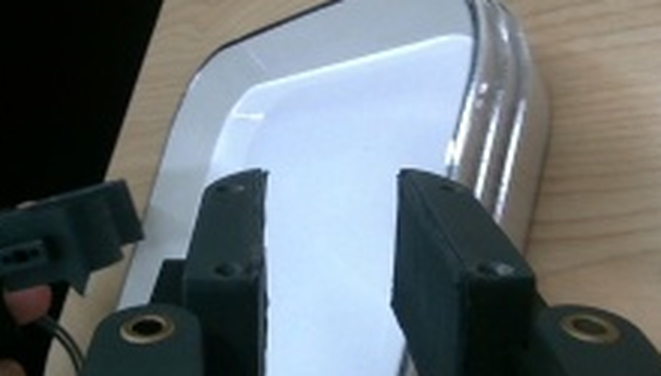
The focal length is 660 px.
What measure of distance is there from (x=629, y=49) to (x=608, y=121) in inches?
0.60

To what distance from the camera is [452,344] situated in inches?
2.89

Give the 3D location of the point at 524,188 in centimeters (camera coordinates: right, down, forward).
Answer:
(3.8, 0.0, 13.4)

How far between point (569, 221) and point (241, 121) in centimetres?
13.7

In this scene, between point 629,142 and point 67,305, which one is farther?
point 67,305

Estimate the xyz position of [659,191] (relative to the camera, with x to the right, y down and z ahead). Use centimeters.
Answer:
(5.9, 0.0, 12.1)

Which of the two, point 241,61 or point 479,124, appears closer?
point 479,124

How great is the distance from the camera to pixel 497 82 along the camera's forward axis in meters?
0.12

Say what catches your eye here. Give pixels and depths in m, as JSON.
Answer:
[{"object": "tray", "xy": [350, 142], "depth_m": 0.191}]

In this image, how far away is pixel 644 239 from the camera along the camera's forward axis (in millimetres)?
121

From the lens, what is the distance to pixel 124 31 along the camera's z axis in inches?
40.09

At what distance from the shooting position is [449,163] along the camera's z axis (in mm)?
112

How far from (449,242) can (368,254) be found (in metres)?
0.10

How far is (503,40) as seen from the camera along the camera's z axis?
12.8 cm

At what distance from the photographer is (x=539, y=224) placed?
0.14m

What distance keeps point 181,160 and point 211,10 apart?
0.13 metres

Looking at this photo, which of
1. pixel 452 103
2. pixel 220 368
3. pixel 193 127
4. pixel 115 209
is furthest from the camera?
pixel 193 127

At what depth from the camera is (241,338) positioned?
0.250 feet
